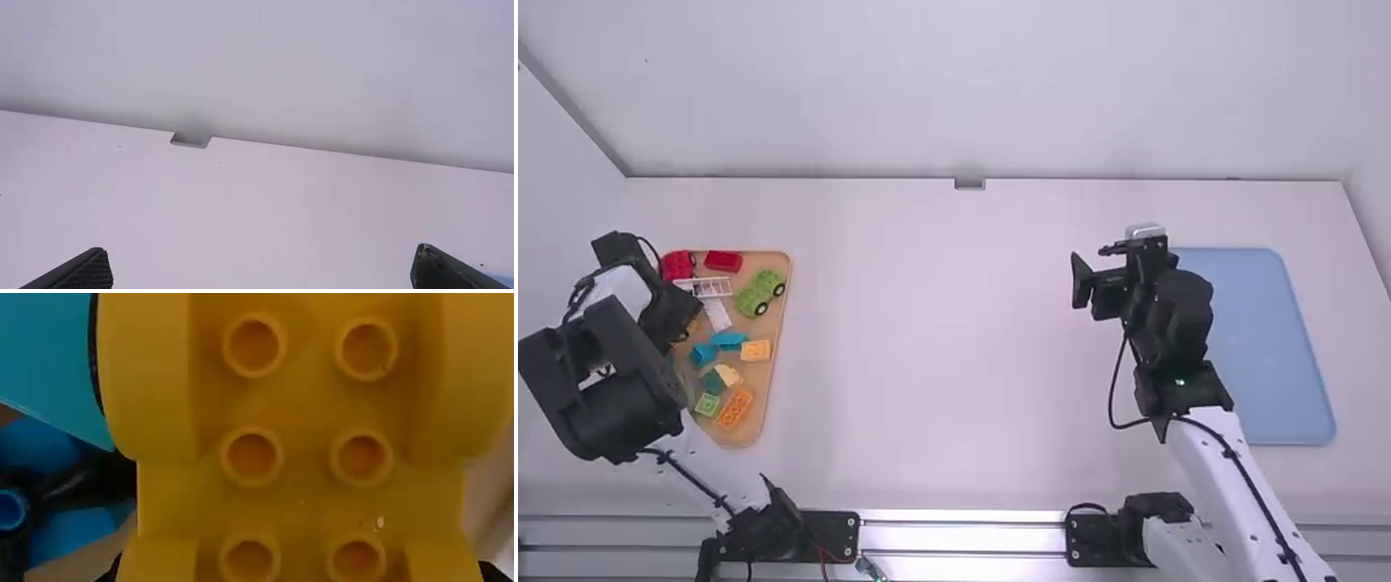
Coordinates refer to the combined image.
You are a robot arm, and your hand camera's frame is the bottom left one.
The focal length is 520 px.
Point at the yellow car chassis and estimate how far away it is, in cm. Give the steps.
Pixel: (306, 406)
Edge pixels: (119, 449), (485, 449)
Span in pixels = 485 - 119 = 366 px
Physical span ≈ 5.0 cm
Distance = focal length · physical span / span in pixels = 520 · 5.0 / 366 = 7.1 cm
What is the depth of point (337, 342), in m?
0.07
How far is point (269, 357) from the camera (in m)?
0.07
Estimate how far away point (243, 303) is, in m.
0.07
